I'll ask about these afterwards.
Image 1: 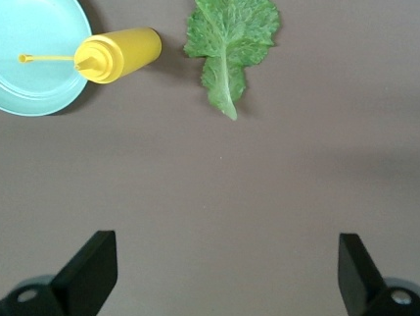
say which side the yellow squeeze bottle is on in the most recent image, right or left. Left.
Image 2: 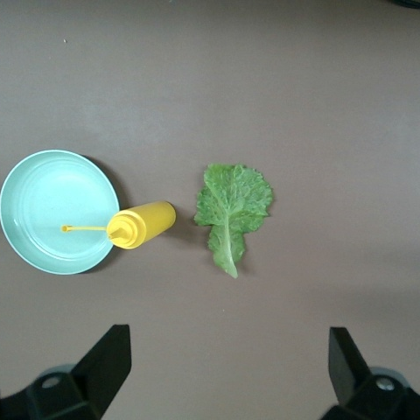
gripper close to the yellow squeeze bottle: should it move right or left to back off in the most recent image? Right.
